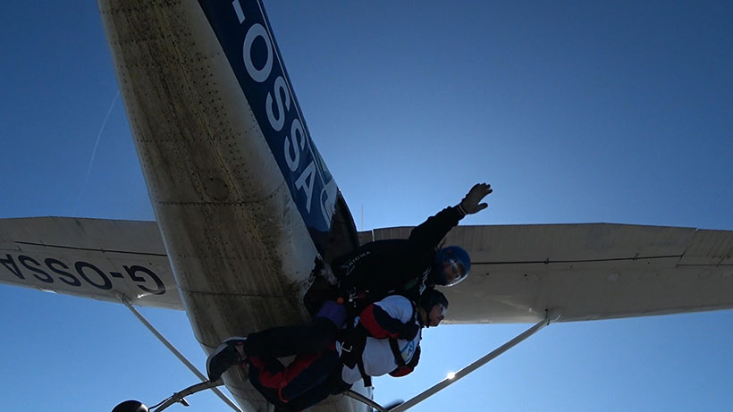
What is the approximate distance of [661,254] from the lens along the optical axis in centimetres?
618

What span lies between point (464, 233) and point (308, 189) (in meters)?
2.28

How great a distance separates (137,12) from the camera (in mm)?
2975

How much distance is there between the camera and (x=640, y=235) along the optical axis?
6051 millimetres

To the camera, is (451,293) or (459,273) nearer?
(459,273)

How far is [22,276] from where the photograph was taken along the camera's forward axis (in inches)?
296

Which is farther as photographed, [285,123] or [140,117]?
[285,123]

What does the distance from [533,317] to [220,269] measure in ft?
15.1

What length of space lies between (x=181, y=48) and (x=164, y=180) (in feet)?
3.28

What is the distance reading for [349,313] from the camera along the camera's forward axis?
4.41 meters

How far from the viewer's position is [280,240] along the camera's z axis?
159 inches

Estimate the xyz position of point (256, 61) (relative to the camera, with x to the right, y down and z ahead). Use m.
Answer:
(-0.74, -0.98, 3.69)

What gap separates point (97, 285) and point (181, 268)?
12.2 ft

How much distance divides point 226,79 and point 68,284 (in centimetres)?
560

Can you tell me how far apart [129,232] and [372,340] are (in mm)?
3901

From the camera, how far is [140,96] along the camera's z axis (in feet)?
11.0

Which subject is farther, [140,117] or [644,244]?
[644,244]

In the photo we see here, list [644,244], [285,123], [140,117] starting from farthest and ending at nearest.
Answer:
[644,244] → [285,123] → [140,117]

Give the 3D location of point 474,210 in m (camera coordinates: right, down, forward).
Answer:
(0.87, 0.04, 4.39)

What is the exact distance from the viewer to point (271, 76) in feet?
13.0

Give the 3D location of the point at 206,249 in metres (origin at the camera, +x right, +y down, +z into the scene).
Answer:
(-1.19, 0.33, 4.05)

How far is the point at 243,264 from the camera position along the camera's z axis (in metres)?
4.10

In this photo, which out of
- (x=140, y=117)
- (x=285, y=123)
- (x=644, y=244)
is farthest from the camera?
(x=644, y=244)
